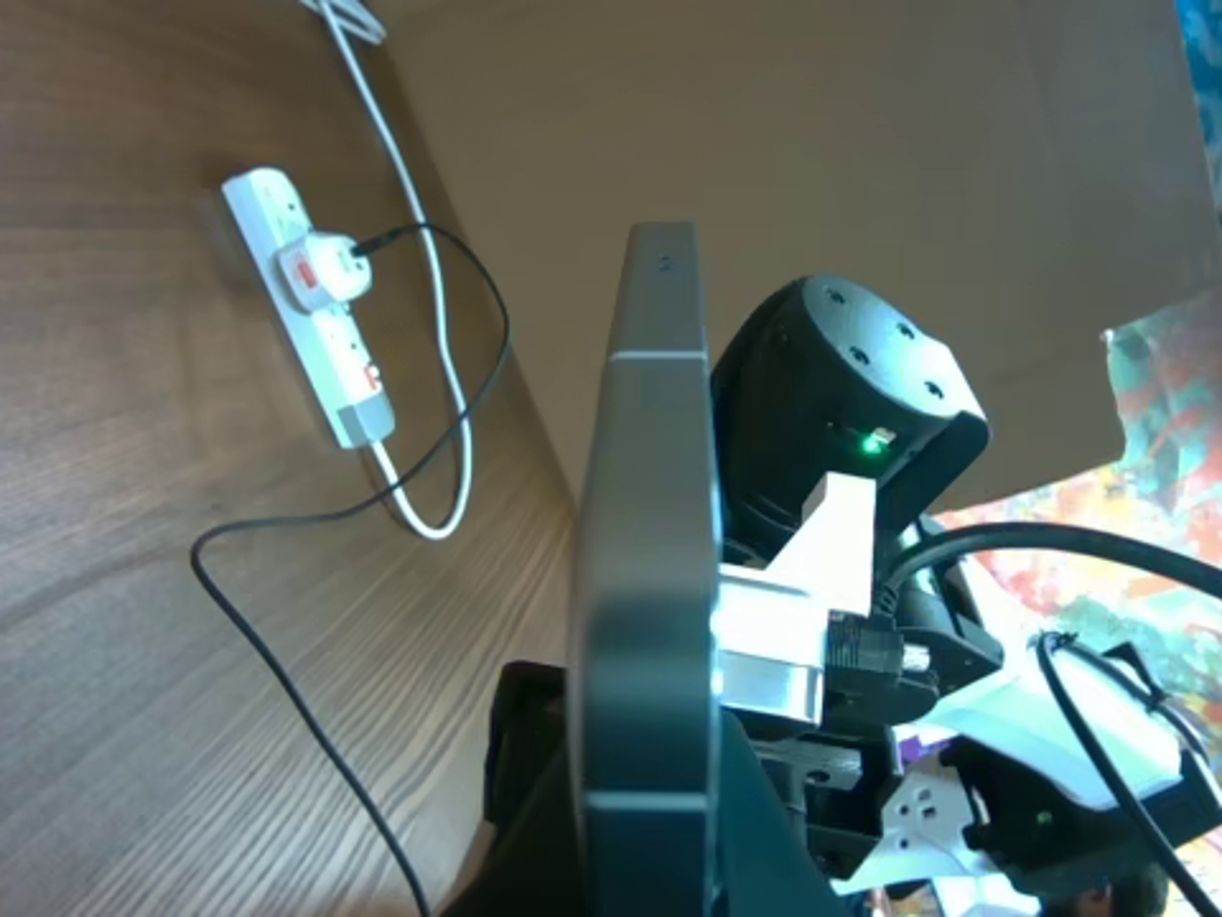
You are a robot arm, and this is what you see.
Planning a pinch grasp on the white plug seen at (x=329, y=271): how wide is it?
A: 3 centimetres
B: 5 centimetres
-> B
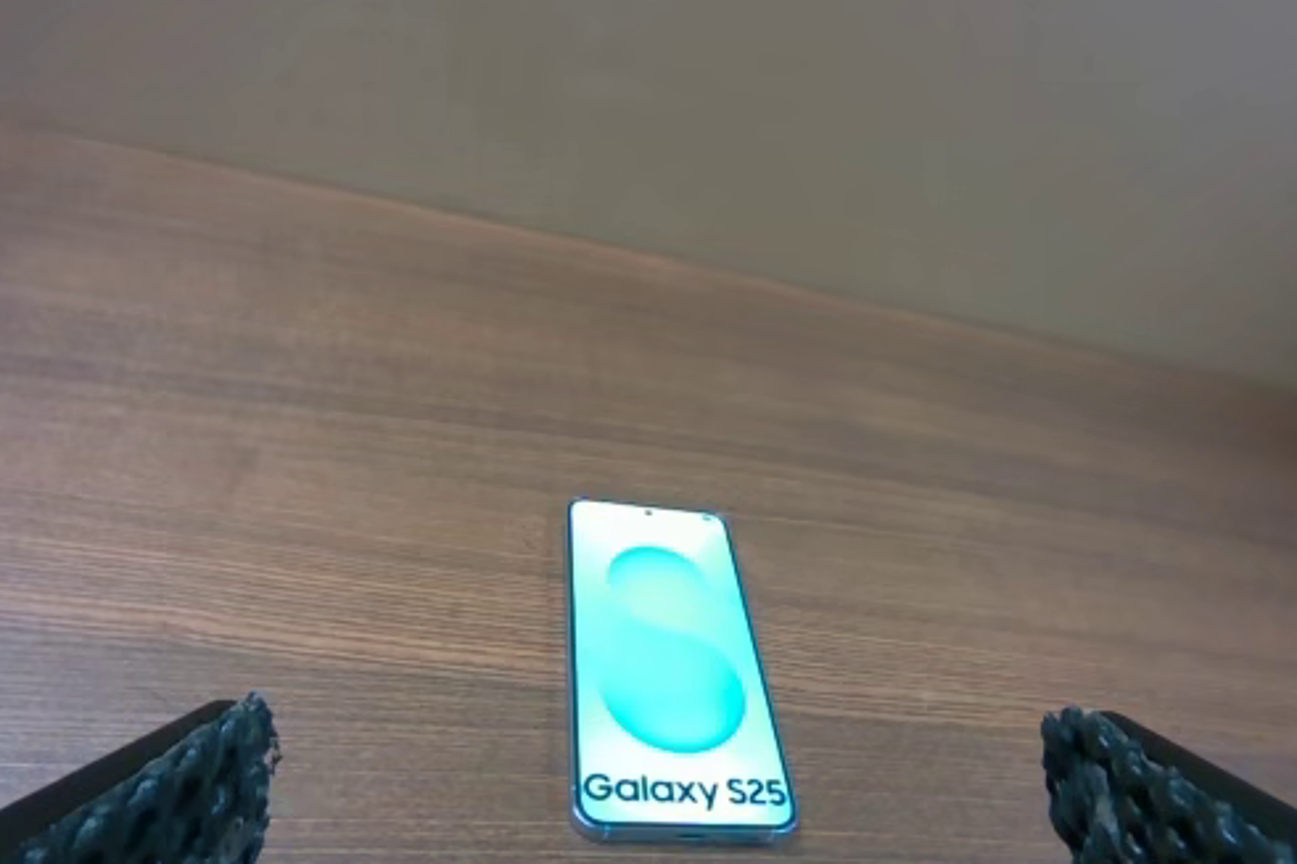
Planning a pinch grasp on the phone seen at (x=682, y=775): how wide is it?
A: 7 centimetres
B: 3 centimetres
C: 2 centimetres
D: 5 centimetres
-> A
